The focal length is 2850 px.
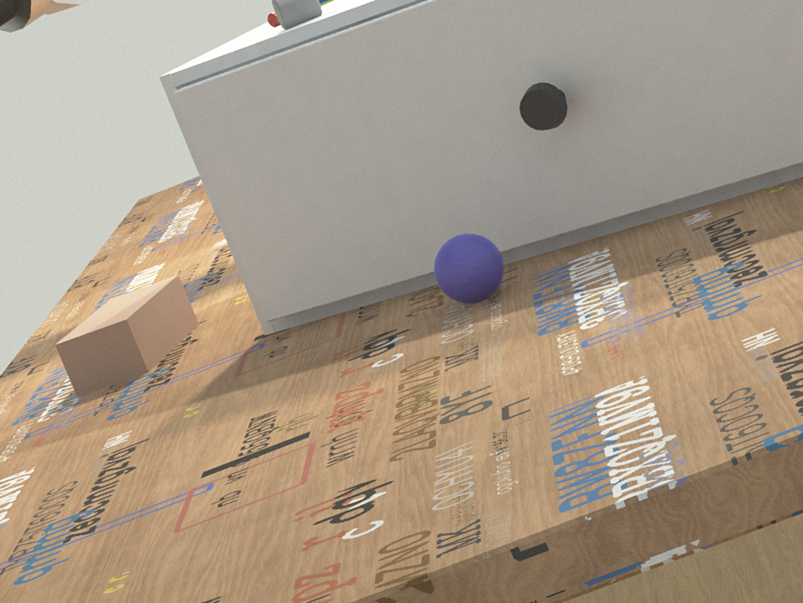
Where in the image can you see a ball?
(468, 268)

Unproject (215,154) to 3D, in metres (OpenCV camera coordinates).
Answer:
(-0.115, -0.091, 1.754)

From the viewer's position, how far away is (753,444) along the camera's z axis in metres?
1.093

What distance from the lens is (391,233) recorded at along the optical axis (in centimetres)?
171.8

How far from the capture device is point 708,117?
63.09 inches

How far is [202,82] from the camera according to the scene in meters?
1.742

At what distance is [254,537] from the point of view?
126.7cm

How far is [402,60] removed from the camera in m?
1.676

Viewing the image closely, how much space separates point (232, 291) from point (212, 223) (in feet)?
1.524

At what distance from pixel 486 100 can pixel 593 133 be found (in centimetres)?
6.8

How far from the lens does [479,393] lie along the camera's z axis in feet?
4.520

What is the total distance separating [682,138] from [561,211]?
0.091m

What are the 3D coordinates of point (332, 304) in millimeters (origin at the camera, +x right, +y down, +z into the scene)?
(-43, 2, 1767)

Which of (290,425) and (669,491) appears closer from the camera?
(669,491)

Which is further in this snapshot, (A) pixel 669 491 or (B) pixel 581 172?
(B) pixel 581 172

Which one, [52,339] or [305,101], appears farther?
[52,339]

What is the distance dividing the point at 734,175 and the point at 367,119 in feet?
0.758

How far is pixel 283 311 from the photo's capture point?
1.770m
